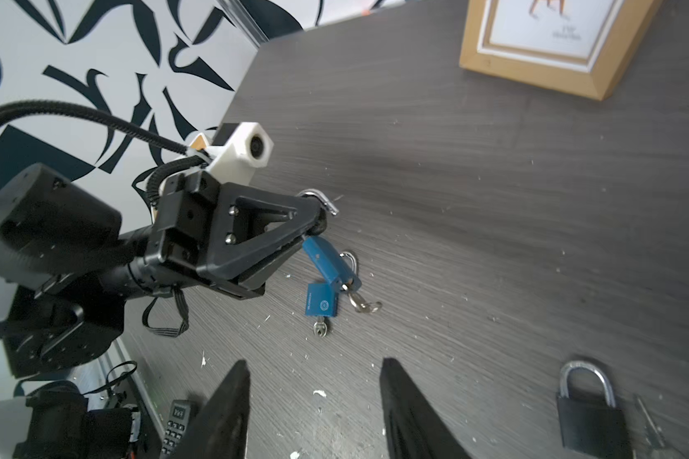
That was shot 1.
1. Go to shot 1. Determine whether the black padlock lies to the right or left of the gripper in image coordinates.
Right.
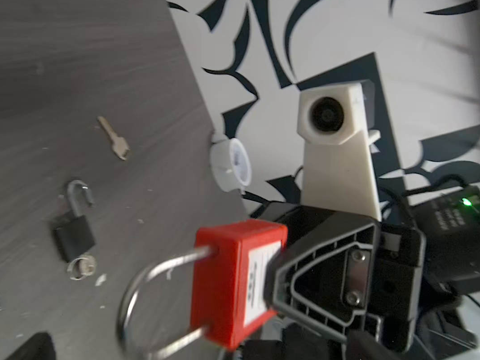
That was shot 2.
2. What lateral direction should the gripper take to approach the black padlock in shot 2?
Left.
